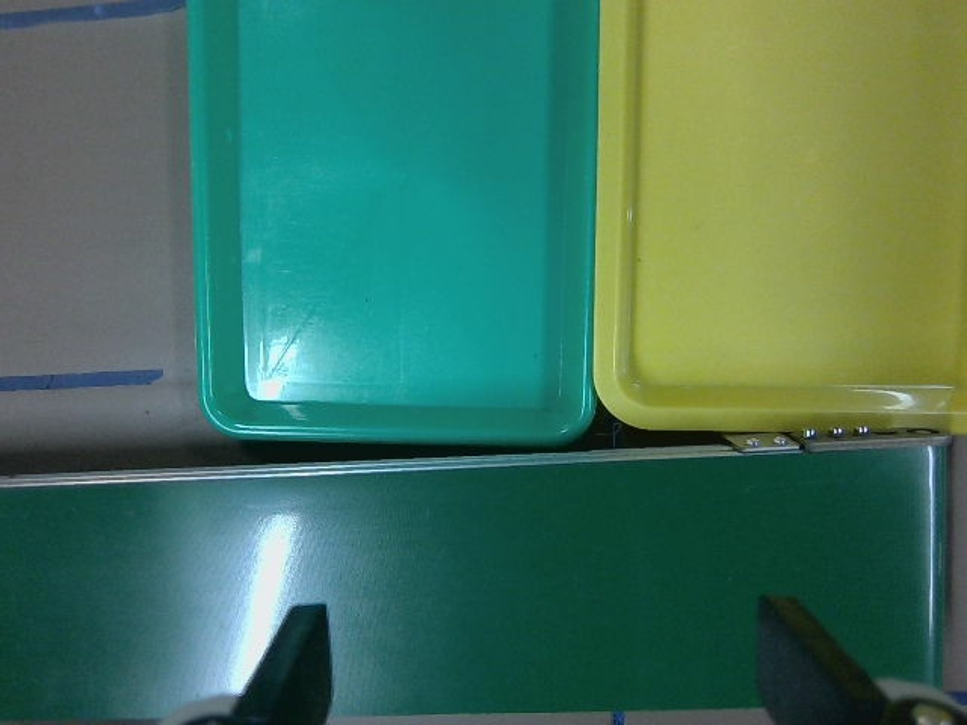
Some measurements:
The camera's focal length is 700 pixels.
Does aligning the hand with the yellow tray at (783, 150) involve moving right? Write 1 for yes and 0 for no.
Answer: 1
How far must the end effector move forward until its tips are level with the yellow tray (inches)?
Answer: 11.5 in.
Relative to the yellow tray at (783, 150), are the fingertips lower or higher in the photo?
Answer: Lower.
